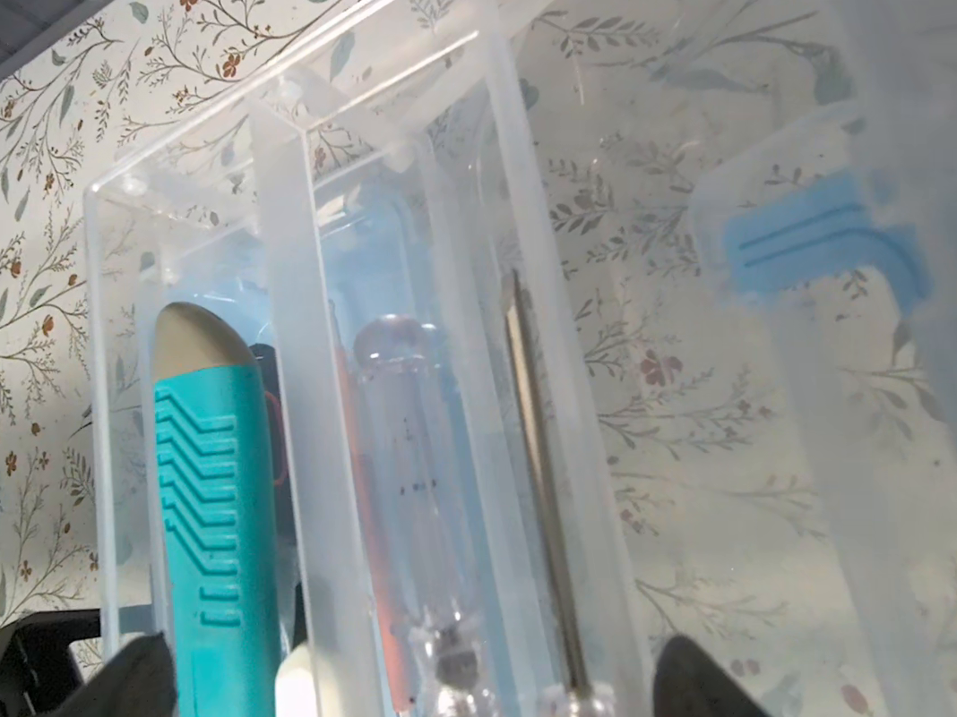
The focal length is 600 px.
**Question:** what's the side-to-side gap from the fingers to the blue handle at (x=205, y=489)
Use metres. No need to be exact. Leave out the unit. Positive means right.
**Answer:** -0.05

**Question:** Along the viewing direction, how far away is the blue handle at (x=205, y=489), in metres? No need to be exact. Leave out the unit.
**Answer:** 0.14

